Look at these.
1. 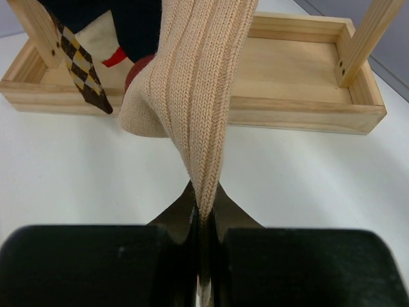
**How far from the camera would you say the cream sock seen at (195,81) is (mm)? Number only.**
80

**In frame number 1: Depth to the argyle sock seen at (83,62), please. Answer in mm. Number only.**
323

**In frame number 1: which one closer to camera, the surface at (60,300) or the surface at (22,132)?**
surface at (60,300)

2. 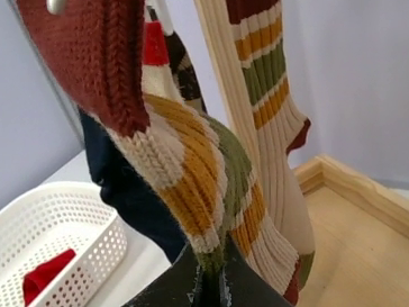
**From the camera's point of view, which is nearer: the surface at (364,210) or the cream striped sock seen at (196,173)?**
cream striped sock seen at (196,173)

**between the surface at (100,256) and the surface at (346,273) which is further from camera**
surface at (100,256)

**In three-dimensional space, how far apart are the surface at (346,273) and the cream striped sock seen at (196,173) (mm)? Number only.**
455

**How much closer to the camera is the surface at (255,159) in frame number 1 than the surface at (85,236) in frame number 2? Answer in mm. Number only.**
340

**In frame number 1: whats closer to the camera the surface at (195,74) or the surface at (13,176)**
surface at (195,74)

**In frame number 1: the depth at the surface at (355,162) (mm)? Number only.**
391

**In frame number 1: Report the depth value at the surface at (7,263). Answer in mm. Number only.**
33

